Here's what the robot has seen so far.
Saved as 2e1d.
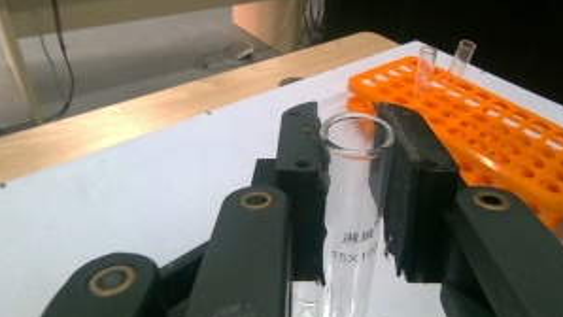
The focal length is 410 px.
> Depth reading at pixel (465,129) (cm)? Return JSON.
{"result_cm": 38.4}
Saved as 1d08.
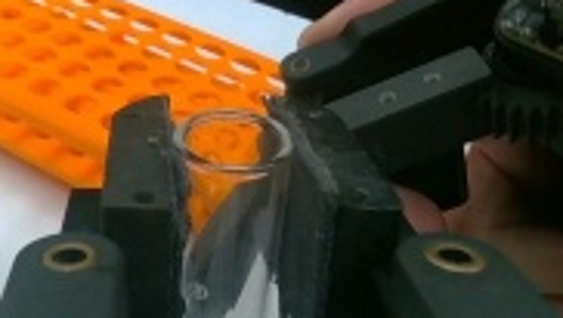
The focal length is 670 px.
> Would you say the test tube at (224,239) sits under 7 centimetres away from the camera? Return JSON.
{"result": false}
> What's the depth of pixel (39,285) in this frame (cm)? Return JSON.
{"result_cm": 6.6}
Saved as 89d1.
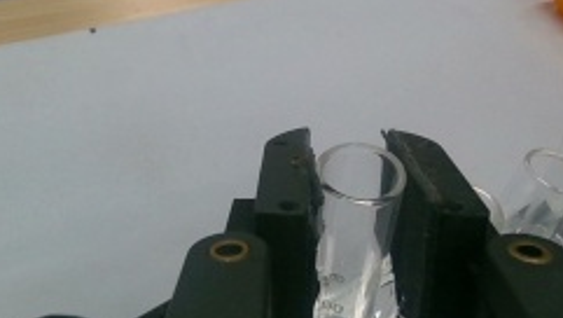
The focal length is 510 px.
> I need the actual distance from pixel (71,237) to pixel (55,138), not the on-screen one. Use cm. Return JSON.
{"result_cm": 6.8}
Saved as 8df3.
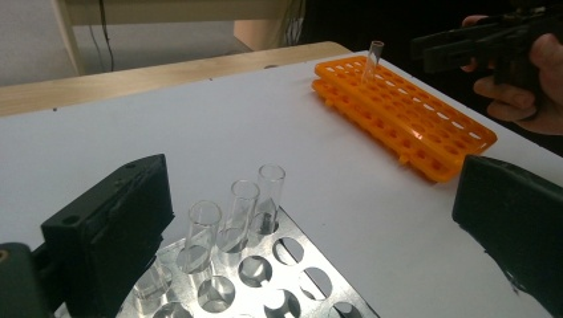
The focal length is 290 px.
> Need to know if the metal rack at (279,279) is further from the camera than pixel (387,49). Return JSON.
{"result": false}
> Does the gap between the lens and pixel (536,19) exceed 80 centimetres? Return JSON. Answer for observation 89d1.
{"result": false}
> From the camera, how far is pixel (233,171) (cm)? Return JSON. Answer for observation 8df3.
{"result_cm": 30.9}
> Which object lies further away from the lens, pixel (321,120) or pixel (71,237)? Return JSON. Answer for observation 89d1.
{"result": "pixel (321,120)"}
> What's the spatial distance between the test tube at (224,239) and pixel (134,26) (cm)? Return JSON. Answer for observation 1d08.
{"result_cm": 31.6}
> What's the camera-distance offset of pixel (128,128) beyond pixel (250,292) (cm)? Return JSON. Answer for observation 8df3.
{"result_cm": 18.2}
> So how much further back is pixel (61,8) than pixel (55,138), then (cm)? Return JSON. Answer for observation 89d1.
{"result_cm": 13.0}
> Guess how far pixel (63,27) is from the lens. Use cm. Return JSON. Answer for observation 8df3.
{"result_cm": 133.2}
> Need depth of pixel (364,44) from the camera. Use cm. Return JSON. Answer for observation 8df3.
{"result_cm": 134.8}
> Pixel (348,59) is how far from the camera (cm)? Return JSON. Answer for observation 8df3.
{"result_cm": 47.8}
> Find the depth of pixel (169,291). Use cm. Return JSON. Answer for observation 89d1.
{"result_cm": 21.0}
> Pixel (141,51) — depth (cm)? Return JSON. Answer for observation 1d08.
{"result_cm": 36.4}
